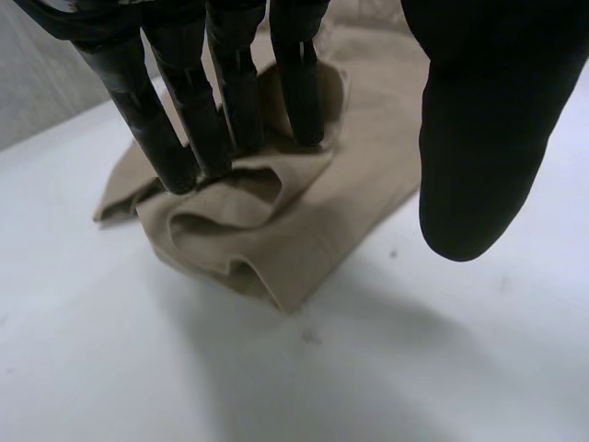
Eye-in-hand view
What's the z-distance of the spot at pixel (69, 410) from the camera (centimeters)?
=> Approximately 24.2 cm.
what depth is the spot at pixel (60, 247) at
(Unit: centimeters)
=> Roughly 36.7 cm.
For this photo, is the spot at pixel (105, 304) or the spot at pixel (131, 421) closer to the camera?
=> The spot at pixel (131, 421) is closest.
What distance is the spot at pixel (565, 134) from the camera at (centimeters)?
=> Roughly 34.8 cm from the viewpoint.
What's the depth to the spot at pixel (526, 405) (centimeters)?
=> 19.5 cm or so.
